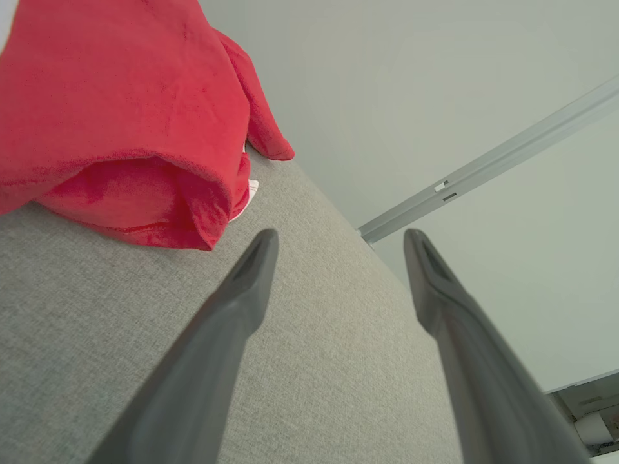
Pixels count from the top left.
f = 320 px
**Question:** Could you estimate how far the surface at (176,189) is from the camera?
**Answer:** 174 mm.

**Question:** How far away does the surface at (584,39) sit from the point where this was shot?
**Answer:** 540 mm.

**Question:** If I'm looking through this camera, how far away is the surface at (389,299)?
**Answer:** 445 mm.

**Question:** quick q: the surface at (383,143) farther from cam than the surface at (194,182)? True or false?
**Answer:** True.

**Question:** How far is the surface at (20,352) from where the picture was taken?
**Answer:** 135 mm.

